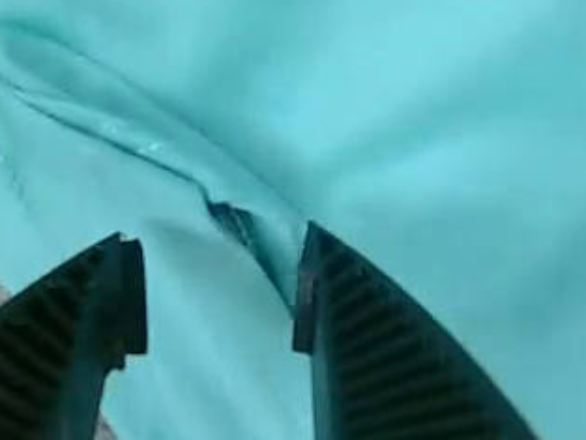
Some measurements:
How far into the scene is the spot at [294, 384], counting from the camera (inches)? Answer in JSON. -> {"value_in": 6.4}
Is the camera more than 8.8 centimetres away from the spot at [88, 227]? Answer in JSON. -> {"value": true}
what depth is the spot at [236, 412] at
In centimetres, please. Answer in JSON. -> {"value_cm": 16.7}
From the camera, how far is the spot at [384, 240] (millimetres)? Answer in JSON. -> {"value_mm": 152}
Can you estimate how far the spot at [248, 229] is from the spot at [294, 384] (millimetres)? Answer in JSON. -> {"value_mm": 33}
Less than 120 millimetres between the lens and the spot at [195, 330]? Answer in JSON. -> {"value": false}
